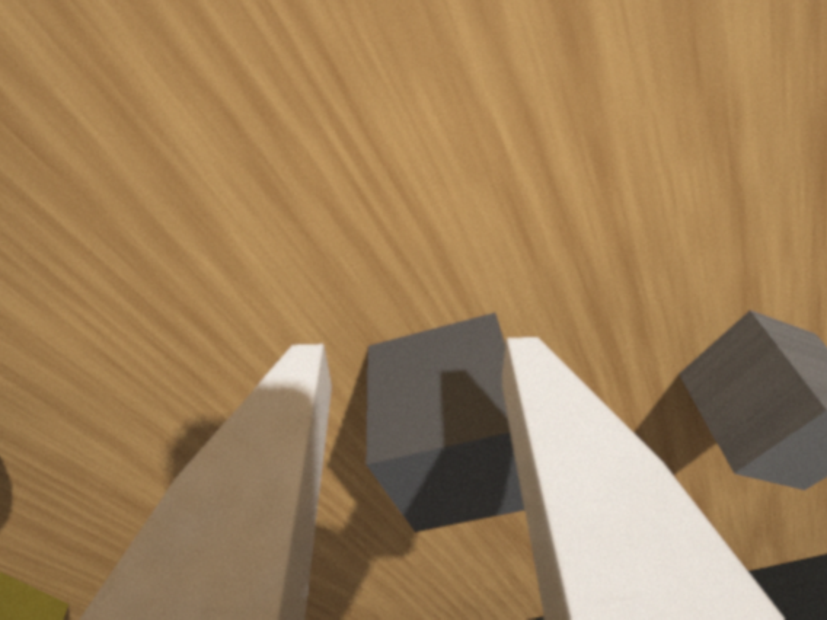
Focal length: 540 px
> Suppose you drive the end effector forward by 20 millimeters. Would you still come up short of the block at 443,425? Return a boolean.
false
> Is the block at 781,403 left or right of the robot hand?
right
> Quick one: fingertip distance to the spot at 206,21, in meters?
0.090 meters
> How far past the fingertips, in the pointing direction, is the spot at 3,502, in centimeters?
4.1 centimeters
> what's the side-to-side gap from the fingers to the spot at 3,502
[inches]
left by 7.2 inches
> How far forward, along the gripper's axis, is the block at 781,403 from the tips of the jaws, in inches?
0.6 inches
